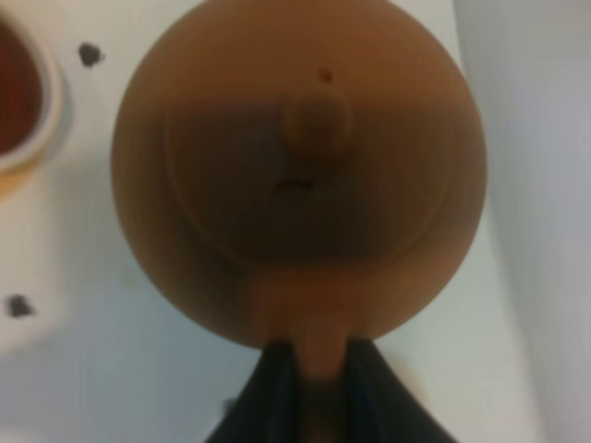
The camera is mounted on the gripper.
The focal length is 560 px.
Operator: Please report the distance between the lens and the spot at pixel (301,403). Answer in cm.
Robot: 10.4 centimetres
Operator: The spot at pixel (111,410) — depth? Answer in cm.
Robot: 23.4 centimetres
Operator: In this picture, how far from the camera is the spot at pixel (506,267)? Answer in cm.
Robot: 44.1 centimetres
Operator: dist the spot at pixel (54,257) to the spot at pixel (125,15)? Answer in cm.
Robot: 10.5 centimetres
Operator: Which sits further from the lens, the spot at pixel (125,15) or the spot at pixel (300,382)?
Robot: The spot at pixel (125,15)
